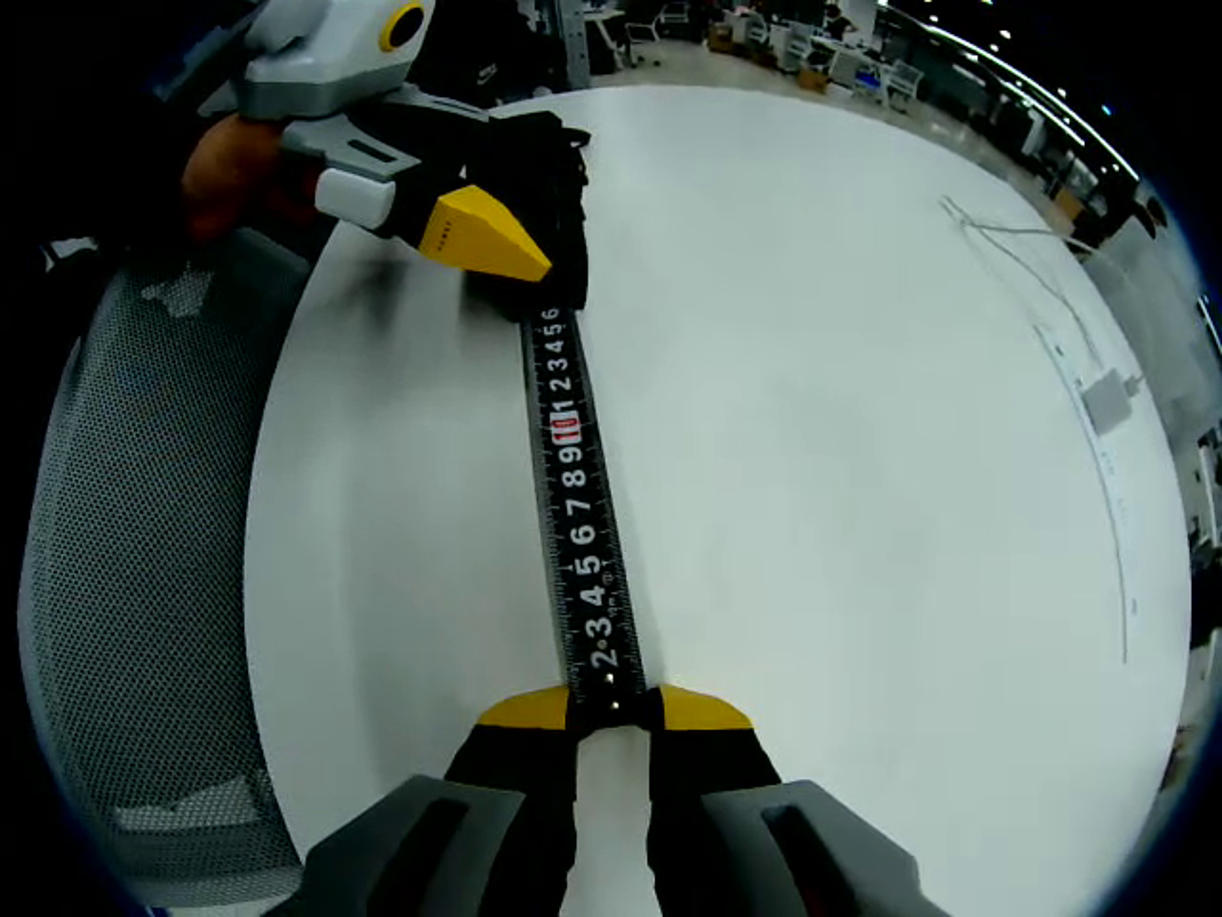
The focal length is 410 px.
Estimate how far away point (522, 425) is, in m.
0.15
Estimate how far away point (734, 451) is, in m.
0.15
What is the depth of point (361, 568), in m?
0.14
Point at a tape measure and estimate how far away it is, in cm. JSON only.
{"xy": [596, 629], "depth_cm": 11.0}
